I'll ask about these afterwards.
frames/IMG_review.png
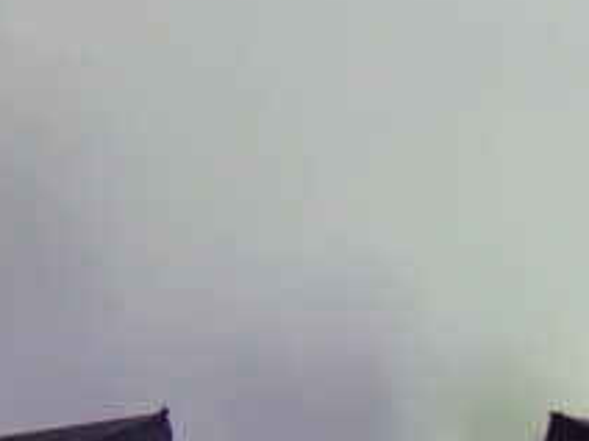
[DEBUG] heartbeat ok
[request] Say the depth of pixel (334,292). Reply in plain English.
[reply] It's 167 millimeters away.
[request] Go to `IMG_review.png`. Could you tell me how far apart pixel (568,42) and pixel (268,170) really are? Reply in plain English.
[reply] It's about 94 millimeters.
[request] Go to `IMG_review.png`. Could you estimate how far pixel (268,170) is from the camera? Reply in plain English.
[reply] 174 millimeters.
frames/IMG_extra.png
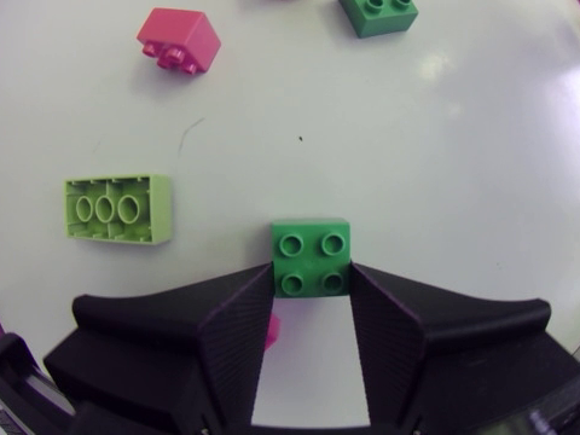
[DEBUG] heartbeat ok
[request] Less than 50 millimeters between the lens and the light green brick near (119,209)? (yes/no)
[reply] No.
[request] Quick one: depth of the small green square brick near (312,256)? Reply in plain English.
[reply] Somewhere near 108 millimeters.
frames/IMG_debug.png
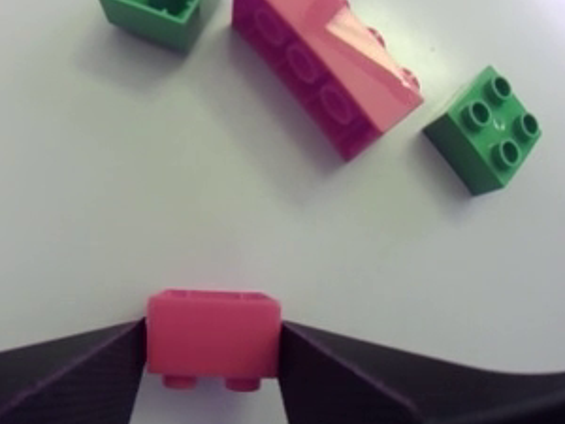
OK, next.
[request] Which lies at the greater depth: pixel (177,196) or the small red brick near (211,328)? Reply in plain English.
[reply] The farther one is pixel (177,196).
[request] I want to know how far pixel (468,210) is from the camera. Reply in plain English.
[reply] Somewhere near 144 millimeters.
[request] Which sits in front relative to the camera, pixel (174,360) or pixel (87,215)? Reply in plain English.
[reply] Pixel (174,360) is nearer.
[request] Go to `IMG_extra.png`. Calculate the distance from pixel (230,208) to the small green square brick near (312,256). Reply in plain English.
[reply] My estimate is 48 millimeters.
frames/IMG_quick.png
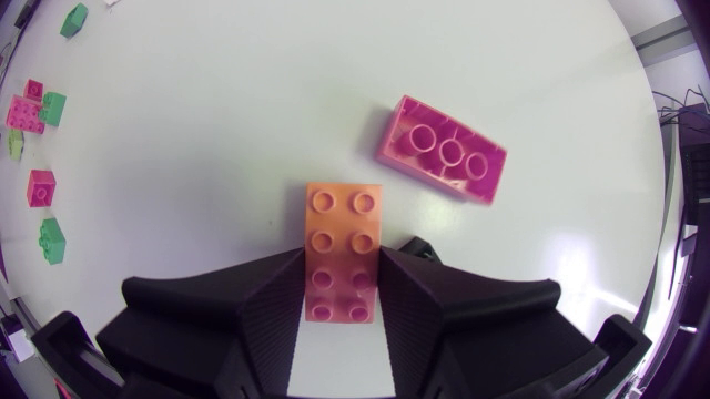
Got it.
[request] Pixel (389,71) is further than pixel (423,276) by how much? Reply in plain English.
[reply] About 67 millimeters further away.
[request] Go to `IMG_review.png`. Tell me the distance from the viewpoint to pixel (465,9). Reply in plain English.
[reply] Its depth is about 173 millimeters.
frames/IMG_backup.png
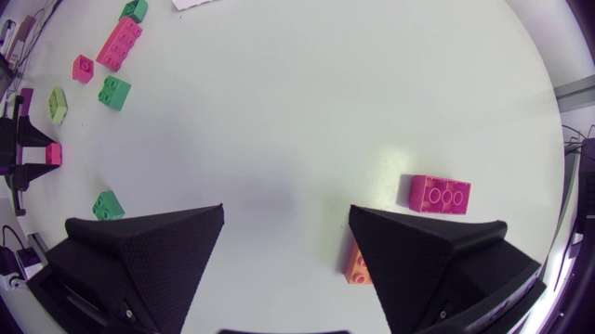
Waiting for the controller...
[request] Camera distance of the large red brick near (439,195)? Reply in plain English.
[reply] The large red brick near (439,195) sits about 147 millimeters away.
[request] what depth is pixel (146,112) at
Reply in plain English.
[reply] Roughly 175 millimeters from the viewpoint.
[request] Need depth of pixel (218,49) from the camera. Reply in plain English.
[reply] Roughly 177 millimeters from the viewpoint.
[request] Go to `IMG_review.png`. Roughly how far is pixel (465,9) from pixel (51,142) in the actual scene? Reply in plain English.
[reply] I'd say 129 millimeters.
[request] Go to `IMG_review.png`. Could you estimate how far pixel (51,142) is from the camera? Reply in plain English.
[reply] Roughly 184 millimeters from the viewpoint.
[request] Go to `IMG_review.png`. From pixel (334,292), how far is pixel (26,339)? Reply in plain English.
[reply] Straight line: 94 millimeters.
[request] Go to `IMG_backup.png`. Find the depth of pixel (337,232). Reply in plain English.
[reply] 168 millimeters, roughly.
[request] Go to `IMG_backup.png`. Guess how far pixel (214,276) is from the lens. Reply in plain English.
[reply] It's about 167 millimeters away.
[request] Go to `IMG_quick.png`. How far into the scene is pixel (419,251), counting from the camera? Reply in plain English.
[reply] About 114 millimeters from the camera.
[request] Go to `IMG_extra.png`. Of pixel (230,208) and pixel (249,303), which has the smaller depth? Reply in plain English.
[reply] Pixel (249,303) is nearer the lens.
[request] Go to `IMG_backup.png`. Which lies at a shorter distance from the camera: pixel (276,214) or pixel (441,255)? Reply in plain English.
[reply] Pixel (441,255) sits closer.
